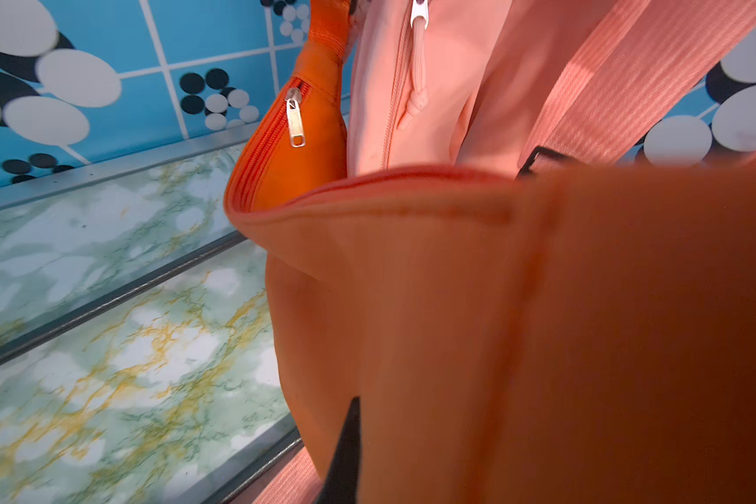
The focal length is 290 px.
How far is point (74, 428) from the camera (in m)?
0.24
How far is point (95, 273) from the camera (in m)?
0.28
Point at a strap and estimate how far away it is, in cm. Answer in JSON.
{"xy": [656, 42], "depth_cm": 14.7}
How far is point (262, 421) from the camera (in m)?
0.27
